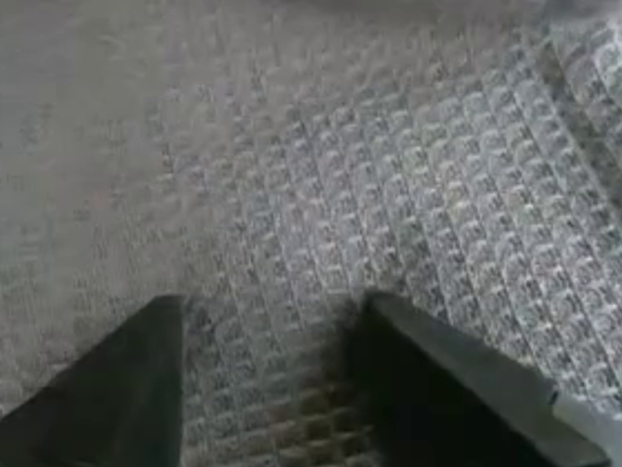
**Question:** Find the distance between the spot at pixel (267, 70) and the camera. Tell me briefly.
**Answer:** The estimated depth of the spot at pixel (267, 70) from the camera is 12.3 centimetres.

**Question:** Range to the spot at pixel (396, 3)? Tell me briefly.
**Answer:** In this image, the depth of the spot at pixel (396, 3) is roughly 12.5 centimetres.

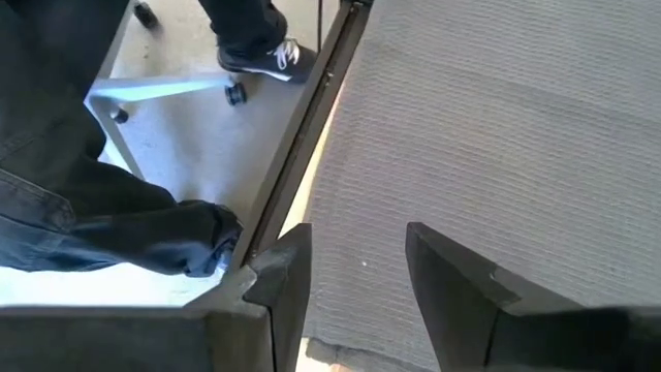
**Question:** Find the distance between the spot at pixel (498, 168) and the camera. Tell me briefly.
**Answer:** The estimated depth of the spot at pixel (498, 168) from the camera is 17.7 centimetres.

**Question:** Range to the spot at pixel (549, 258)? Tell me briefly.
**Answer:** In this image, the depth of the spot at pixel (549, 258) is roughly 16.8 centimetres.

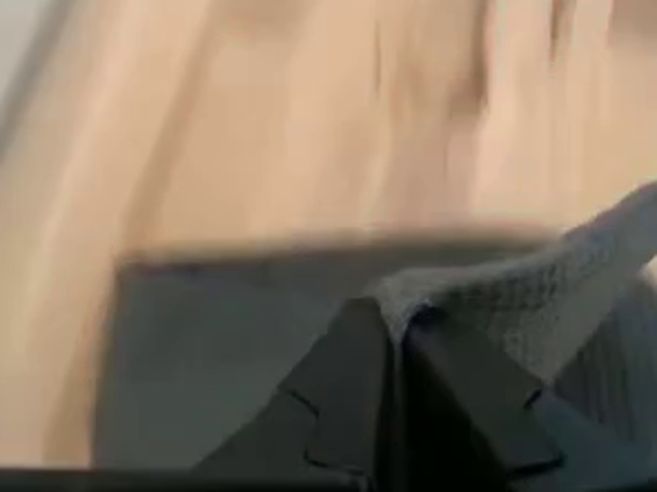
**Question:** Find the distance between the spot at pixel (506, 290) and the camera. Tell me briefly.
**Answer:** The estimated depth of the spot at pixel (506, 290) from the camera is 10.7 centimetres.

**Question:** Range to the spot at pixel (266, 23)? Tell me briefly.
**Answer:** In this image, the depth of the spot at pixel (266, 23) is roughly 35.2 centimetres.

